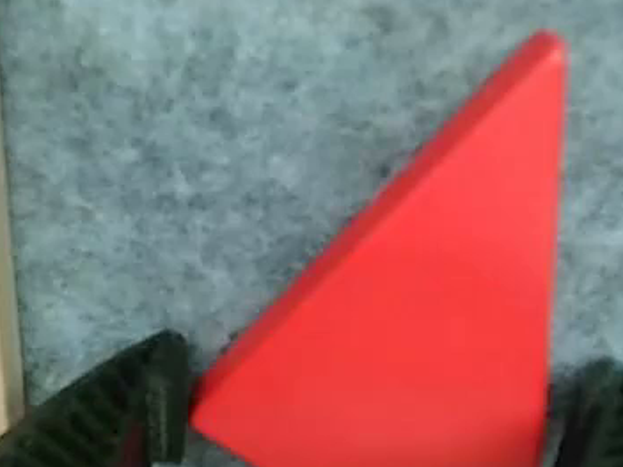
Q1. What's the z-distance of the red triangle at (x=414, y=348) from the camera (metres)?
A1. 0.111 m

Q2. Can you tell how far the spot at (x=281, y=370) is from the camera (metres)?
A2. 0.112 m

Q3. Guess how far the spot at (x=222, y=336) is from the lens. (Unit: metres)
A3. 0.117 m

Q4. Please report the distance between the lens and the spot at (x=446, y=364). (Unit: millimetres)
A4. 112 mm

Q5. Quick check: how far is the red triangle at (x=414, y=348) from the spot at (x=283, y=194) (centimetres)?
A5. 2.8 cm

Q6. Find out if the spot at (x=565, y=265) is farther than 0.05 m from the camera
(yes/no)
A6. yes

